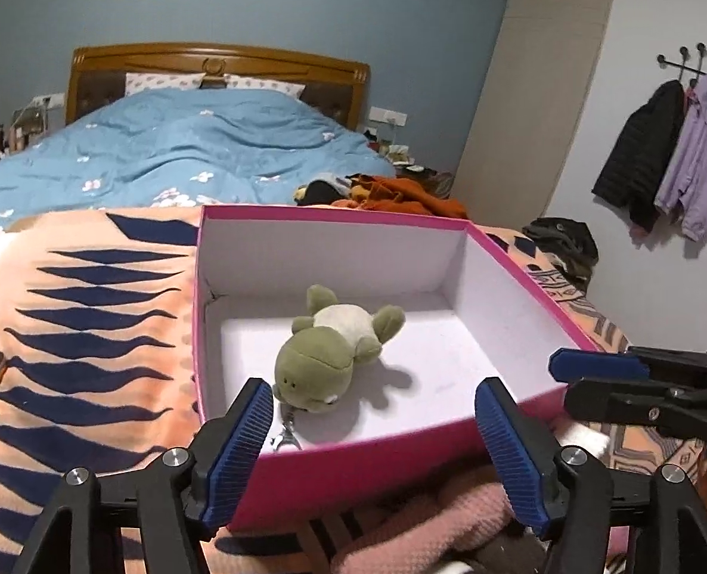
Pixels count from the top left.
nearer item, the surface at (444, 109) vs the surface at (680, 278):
the surface at (680, 278)
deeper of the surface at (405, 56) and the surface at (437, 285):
the surface at (405, 56)
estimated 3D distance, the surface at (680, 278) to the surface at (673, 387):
1.55m
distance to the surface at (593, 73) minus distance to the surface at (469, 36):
-0.58m
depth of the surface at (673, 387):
0.10m
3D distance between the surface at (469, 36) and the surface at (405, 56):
0.49m
